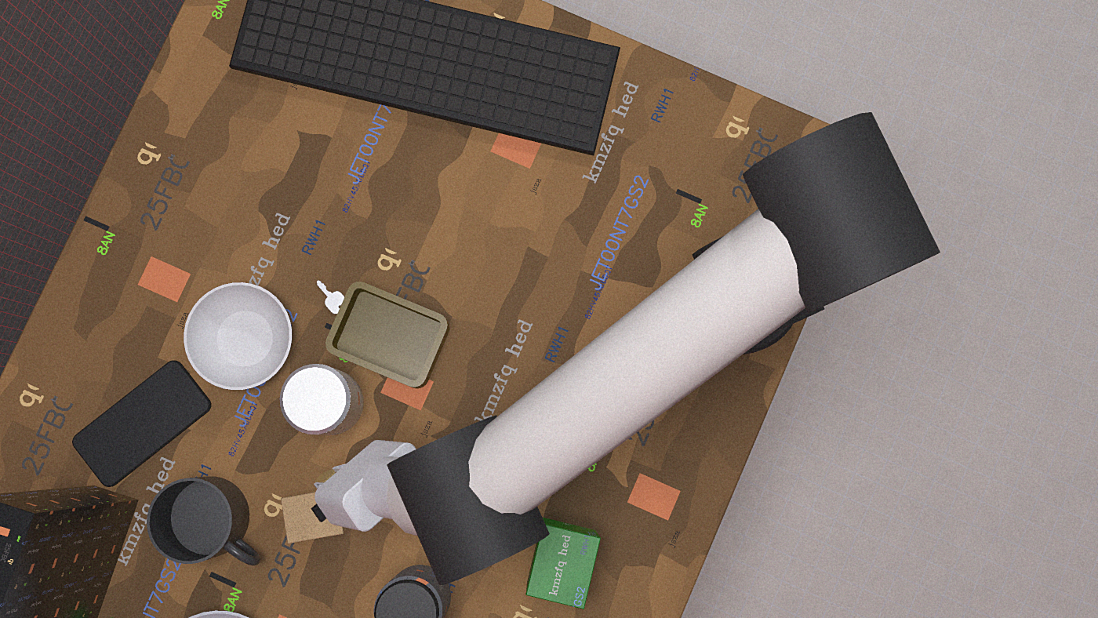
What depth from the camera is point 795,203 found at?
865mm

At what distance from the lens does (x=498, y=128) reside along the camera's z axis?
1459 mm

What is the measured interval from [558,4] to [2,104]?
1.155m

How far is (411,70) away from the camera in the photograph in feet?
4.800

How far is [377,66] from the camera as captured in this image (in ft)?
4.800

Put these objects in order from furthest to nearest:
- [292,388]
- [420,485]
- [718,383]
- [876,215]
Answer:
[718,383] > [292,388] > [420,485] > [876,215]

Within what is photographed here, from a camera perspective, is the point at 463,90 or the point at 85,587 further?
the point at 463,90

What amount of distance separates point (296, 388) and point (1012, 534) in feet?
4.667

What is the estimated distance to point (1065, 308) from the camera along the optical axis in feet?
7.405

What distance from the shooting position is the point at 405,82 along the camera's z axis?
1.462 meters

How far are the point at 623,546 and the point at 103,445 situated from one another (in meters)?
0.594

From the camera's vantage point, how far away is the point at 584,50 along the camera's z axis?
4.813ft

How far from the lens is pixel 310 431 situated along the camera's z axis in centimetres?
132.6

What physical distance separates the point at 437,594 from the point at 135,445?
1.312 feet

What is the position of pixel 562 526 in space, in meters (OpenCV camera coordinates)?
(0.014, 0.229, 1.337)

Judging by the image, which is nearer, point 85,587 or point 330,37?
point 85,587

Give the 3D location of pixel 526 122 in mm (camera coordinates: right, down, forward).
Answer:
(-26, -214, 1460)
